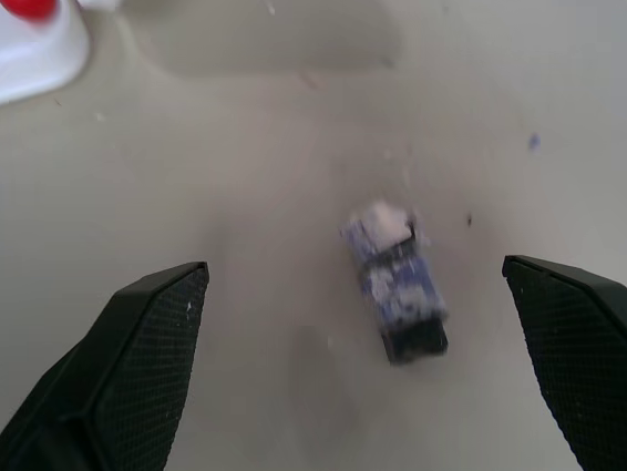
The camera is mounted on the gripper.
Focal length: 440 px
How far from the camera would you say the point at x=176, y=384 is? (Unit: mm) 81 mm
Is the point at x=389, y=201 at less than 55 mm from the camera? no
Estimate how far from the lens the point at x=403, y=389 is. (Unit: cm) 11.1 cm
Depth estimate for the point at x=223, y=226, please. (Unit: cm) 12.8 cm
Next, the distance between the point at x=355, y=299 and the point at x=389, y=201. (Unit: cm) 3.3 cm
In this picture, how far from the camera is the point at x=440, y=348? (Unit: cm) 11.7 cm
